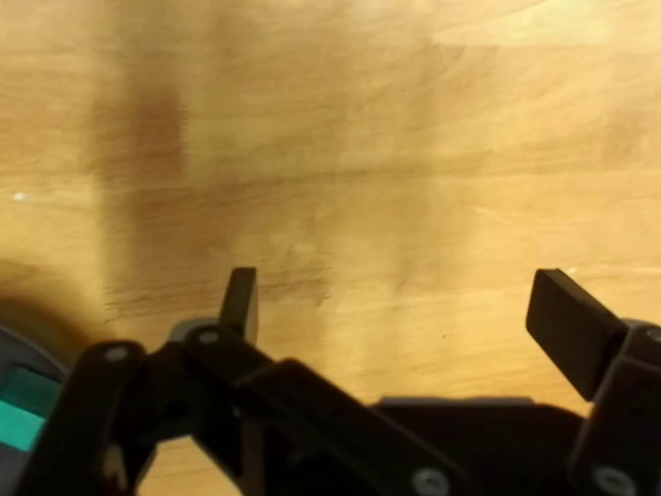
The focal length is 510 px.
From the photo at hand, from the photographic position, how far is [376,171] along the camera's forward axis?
1.024 feet

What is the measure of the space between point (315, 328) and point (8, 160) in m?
0.200

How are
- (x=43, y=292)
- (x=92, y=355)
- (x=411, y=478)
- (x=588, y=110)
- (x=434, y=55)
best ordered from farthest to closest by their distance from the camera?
(x=588, y=110) > (x=434, y=55) > (x=43, y=292) > (x=92, y=355) > (x=411, y=478)

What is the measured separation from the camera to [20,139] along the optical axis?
0.260m

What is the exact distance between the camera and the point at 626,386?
9.6cm

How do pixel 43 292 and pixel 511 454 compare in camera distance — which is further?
pixel 43 292

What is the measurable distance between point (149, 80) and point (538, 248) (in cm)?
27.0

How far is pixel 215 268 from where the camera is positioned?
0.987ft

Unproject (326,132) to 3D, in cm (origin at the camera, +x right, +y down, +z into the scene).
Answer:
(-0.2, -6.8, 29.9)

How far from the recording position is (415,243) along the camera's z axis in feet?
1.081

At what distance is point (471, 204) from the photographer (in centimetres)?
33.3

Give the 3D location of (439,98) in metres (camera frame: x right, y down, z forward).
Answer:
(0.066, -0.091, 0.311)

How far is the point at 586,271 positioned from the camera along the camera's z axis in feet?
1.207

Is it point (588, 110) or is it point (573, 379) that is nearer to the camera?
point (573, 379)

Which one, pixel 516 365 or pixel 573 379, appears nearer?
pixel 573 379

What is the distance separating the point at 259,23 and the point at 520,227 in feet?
0.691

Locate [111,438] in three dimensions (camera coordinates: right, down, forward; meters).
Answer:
(-0.036, 0.032, 0.082)

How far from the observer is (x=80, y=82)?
0.261 m

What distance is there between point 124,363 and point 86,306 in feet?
0.704

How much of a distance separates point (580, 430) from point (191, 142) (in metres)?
0.247

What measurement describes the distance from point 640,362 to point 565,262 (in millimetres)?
268

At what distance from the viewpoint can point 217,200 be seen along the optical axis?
0.960 feet

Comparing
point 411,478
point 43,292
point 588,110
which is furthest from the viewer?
point 588,110
